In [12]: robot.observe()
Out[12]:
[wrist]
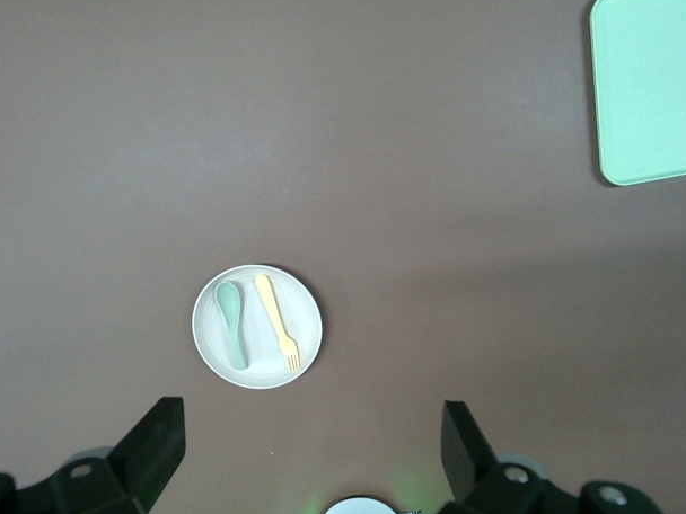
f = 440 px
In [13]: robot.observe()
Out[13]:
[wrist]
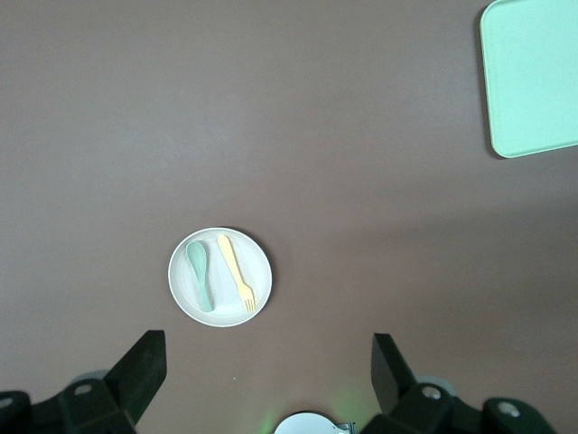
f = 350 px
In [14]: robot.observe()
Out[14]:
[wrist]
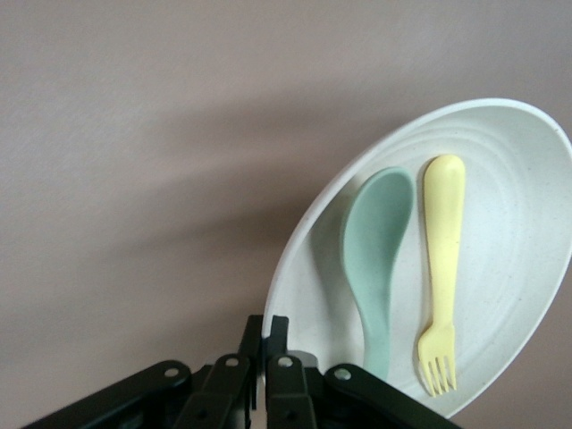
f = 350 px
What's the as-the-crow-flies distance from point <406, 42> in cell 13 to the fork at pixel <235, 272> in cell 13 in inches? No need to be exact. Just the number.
20
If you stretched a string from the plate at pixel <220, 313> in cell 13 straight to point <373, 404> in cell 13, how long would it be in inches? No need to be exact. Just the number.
15
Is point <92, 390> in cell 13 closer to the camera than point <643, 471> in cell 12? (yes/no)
yes
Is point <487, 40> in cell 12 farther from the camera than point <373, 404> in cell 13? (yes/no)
no
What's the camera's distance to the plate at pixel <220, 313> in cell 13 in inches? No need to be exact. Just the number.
27
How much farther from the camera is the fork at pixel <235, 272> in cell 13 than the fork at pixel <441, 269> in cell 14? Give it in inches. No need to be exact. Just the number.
19
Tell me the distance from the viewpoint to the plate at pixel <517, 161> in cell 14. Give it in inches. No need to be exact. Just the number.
7
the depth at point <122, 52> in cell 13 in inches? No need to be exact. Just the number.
24
